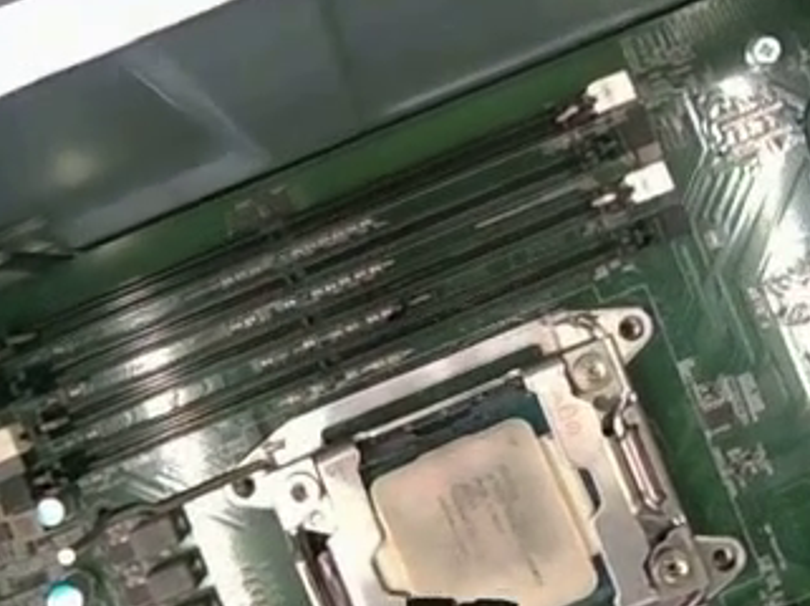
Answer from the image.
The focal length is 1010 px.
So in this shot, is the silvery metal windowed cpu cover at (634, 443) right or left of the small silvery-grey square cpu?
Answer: right
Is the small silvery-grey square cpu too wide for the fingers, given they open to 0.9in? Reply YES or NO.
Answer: YES
